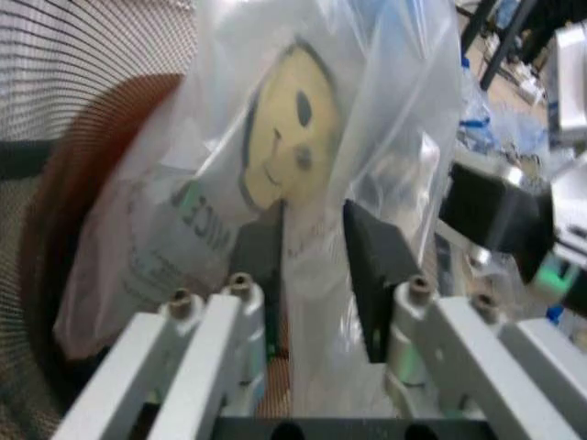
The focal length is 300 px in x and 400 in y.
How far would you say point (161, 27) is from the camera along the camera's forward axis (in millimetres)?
428

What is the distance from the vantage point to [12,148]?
0.415 metres

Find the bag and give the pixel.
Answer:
[293, 137]

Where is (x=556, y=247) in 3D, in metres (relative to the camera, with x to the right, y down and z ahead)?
(0.126, 0.008, 0.143)

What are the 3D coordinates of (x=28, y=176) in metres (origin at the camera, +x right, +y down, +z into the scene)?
(-0.400, -0.054, 0.442)

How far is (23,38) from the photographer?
0.355 m

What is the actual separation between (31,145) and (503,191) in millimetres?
564

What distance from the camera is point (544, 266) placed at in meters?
0.148

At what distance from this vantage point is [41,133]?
42.5cm

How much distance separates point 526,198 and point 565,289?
4.0cm

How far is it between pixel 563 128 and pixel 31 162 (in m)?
0.599

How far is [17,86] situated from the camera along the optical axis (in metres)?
0.379

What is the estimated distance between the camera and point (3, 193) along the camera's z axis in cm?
42.0

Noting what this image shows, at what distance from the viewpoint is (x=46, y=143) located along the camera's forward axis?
17.10 inches
